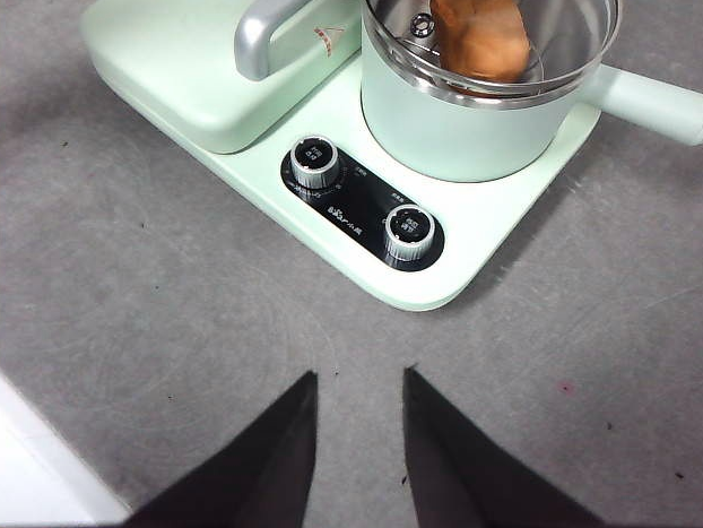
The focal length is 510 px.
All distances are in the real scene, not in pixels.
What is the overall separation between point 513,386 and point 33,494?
0.332m

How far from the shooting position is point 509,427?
353 millimetres

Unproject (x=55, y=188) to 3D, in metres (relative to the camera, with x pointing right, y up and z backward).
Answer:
(-0.247, 0.063, -0.431)

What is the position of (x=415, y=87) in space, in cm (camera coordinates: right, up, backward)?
(3.8, 10.6, -30.7)

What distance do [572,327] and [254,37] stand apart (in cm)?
30.7

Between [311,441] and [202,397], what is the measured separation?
27.2 cm

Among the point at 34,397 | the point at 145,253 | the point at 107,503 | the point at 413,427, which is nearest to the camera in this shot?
the point at 413,427

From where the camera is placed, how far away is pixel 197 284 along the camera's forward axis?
396 mm

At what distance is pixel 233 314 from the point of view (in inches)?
15.21

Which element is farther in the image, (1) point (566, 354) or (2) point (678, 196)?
(2) point (678, 196)

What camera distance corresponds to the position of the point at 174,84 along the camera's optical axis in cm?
36.1

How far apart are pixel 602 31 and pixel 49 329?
1.410ft

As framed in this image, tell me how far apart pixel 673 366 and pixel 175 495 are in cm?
39.8

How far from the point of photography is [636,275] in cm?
40.1

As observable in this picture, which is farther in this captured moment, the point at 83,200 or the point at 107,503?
the point at 83,200

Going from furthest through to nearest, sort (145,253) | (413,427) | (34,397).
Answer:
(145,253), (34,397), (413,427)

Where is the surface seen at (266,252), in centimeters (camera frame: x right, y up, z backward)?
(-6.8, 0.9, -40.8)

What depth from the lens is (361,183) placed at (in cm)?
36.5

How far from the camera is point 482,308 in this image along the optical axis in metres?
0.390

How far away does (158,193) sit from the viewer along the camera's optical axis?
16.90 inches

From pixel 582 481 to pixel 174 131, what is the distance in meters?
0.384

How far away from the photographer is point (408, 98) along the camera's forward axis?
317 millimetres

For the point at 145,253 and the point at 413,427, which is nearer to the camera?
the point at 413,427
